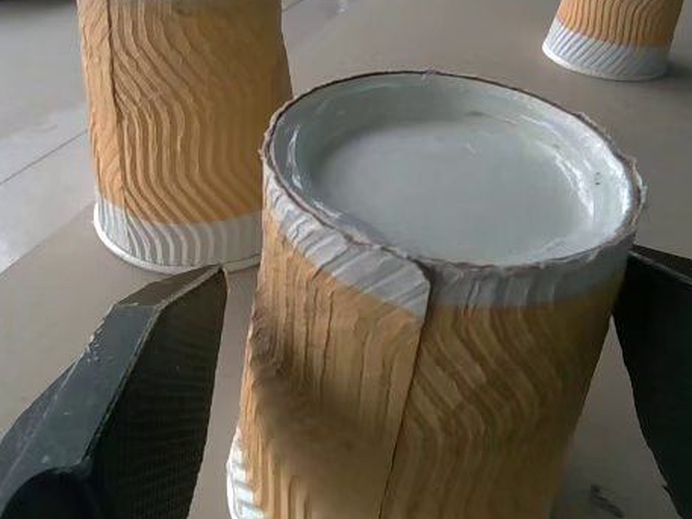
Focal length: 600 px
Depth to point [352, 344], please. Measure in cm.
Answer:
I'd estimate 7.7 centimetres.
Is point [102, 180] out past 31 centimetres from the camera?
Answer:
No
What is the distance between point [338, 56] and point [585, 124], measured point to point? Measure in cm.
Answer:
Straight line: 23.7 centimetres.
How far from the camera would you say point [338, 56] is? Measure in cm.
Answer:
I'd say 31.4 centimetres.
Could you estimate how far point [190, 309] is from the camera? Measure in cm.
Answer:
8.8 centimetres, roughly.
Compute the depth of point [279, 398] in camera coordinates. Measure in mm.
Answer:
Its depth is about 91 millimetres.
